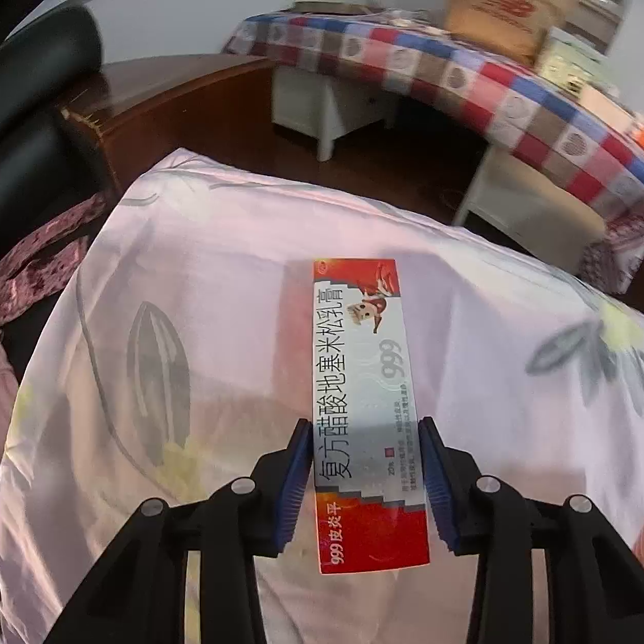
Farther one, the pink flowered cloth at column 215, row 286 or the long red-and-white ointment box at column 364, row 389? The more distant is the pink flowered cloth.
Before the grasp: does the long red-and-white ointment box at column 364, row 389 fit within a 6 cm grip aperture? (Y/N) Y
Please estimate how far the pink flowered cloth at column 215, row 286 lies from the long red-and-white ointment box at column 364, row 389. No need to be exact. About 0.10 m, straight-line.
